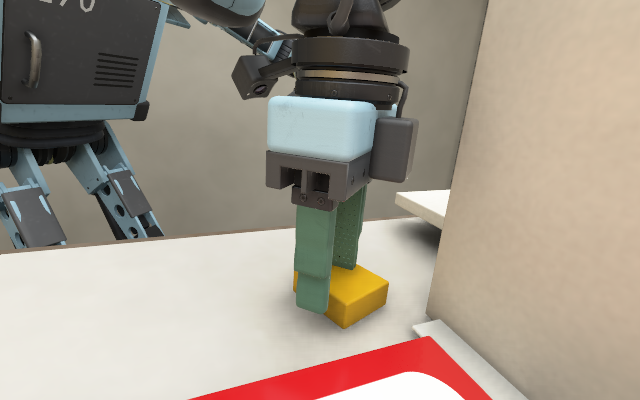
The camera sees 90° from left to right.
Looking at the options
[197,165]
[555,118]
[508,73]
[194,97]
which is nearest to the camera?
[555,118]

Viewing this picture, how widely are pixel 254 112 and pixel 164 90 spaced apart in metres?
0.430

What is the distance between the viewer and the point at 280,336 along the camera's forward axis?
0.216 meters

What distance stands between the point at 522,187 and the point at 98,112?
828mm

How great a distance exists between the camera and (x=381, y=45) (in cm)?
16.1

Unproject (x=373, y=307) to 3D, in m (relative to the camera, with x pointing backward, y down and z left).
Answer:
(-0.244, 0.082, -0.041)

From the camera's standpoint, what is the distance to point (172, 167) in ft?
5.317

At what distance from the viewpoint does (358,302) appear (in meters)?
0.228

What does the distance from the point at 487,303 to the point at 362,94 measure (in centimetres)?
14.6

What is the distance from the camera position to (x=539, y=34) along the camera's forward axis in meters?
0.159

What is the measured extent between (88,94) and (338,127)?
736 millimetres

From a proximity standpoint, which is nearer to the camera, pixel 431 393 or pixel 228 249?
pixel 431 393

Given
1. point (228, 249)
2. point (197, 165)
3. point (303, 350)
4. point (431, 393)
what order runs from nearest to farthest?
point (431, 393)
point (303, 350)
point (228, 249)
point (197, 165)

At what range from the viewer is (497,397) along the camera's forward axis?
0.174 meters

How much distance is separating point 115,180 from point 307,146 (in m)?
0.832

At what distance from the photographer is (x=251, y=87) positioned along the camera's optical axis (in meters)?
0.233

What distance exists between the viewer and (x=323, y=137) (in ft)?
0.502

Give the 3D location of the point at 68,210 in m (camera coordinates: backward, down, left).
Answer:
(-1.509, 0.050, 1.186)

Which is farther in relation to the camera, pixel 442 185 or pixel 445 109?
pixel 442 185

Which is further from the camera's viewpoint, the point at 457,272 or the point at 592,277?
the point at 457,272

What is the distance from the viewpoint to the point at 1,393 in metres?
0.164

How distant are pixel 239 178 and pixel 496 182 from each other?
5.497 ft

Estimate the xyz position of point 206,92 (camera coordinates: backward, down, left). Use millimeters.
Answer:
(-1572, -528, 557)
